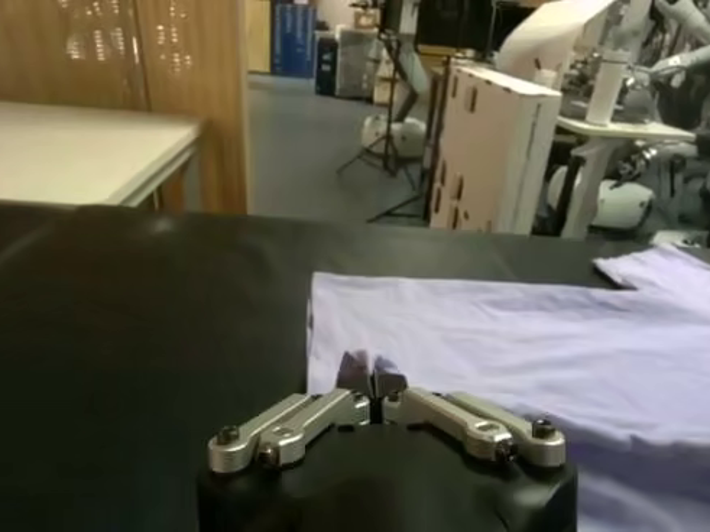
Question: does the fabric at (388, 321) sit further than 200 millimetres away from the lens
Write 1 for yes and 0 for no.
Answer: 1

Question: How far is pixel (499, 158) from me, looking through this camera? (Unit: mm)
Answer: Somewhere near 1320 millimetres.

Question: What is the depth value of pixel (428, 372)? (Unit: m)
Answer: That's 0.360 metres.

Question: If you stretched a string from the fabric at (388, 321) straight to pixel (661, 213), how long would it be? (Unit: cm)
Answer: Somewhere around 317.3 centimetres.

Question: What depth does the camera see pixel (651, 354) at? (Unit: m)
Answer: Maybe 0.401 metres.

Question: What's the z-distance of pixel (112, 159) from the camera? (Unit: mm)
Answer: Its depth is about 768 millimetres.

